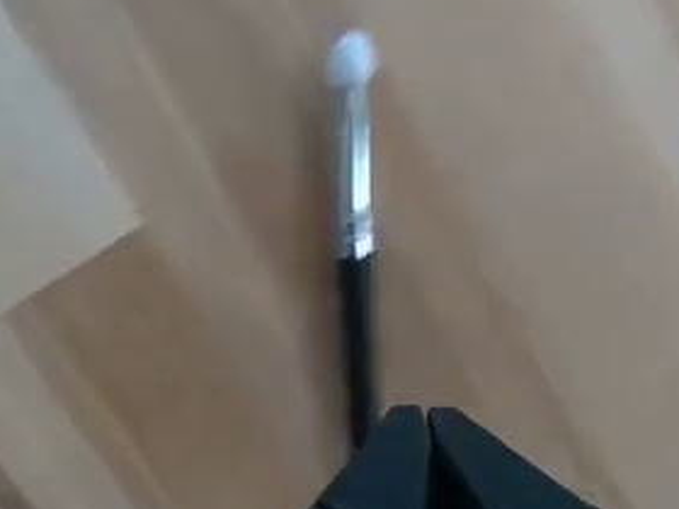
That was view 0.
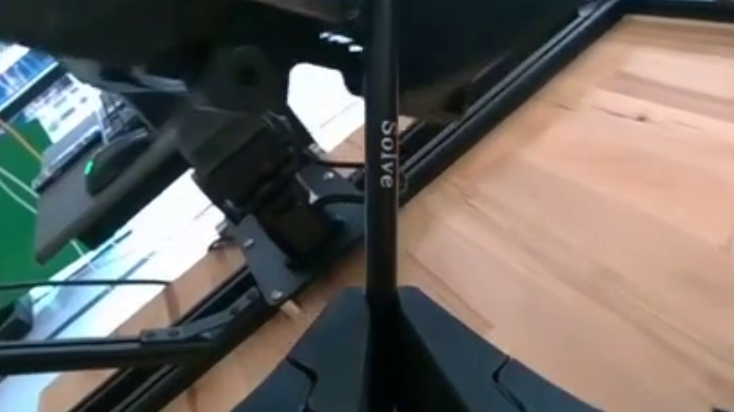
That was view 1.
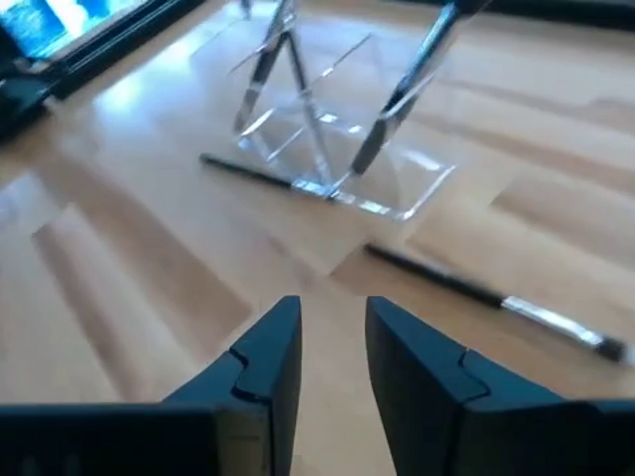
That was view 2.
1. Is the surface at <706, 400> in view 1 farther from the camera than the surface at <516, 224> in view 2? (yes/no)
Yes
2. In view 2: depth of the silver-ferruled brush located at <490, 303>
Roughly 21.3 centimetres
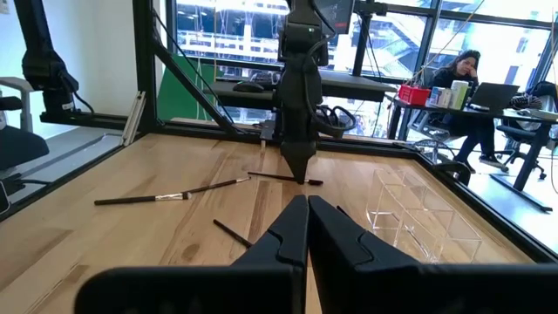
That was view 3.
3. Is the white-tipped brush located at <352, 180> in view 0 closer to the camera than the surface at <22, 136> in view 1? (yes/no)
Yes
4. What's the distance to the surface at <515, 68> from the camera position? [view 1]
Roughly 55.8 centimetres
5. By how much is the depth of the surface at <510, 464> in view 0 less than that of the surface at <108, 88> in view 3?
301.2 centimetres
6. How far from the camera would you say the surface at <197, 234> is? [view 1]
Roughly 70.3 centimetres
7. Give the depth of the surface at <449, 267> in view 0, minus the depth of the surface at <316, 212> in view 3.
5.8 centimetres
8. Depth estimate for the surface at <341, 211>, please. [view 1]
Roughly 52.9 centimetres
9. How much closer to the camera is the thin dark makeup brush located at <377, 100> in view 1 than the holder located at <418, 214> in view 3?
39.6 centimetres
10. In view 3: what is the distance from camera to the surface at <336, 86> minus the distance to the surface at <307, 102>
Roughly 74.0 centimetres
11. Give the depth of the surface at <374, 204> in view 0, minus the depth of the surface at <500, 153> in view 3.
-324.9 centimetres
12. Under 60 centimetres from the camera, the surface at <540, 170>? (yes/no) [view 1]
Yes
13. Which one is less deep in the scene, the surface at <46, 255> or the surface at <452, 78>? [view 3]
The surface at <46, 255>
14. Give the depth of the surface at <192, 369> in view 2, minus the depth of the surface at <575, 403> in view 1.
17.1 centimetres
